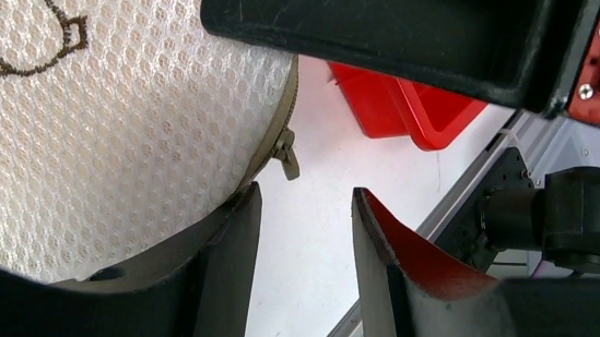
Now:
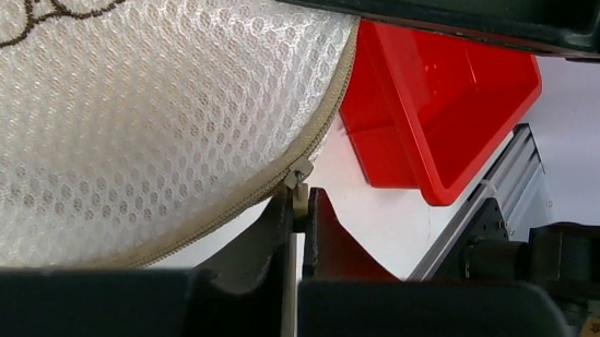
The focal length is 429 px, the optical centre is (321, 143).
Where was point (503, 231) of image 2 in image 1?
[527, 181]
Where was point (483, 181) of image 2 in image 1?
[503, 130]
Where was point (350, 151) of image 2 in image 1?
[343, 103]
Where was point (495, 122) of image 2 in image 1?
hidden
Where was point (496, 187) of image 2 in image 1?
[519, 136]
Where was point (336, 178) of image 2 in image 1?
[328, 131]
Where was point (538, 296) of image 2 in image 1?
on the gripper
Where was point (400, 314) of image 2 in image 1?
on the gripper
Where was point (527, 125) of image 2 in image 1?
hidden
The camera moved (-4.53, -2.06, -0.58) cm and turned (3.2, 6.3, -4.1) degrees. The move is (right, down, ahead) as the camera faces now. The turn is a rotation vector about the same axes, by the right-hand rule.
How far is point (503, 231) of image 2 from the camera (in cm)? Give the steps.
Same point in image 1: (527, 181)
Lens distortion: small
Without the rotation = (527, 181) rotated by (-3.2, -6.3, 4.1) degrees = (469, 216)
Shift in x = 469 − 503 = -34 px
Pixels from centre = 469 − 321 = 148 px
Depth = (focal length × move right − pixels from centre × move ahead) / shift = (429 × (-4.53) − 148 × (-0.58)) / (-34) = (-1943.37 − (-85.84)) / (-34) = -1857.53 / (-34) = 54.6 cm
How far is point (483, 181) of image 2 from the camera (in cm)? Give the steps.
Same point in image 1: (503, 130)
Lens distortion: small
Without the rotation = (503, 130) rotated by (-3.2, -6.3, 4.1) degrees = (449, 165)
Shift in x = 449 − 483 = -34 px
Pixels from centre = 449 − 321 = 128 px
Depth = (focal length × move right − pixels from centre × move ahead) / shift = (429 × (-4.53) − 128 × (-0.58)) / (-34) = (-1943.37 − (-74.24)) / (-34) = -1869.13 / (-34) = 55.0 cm
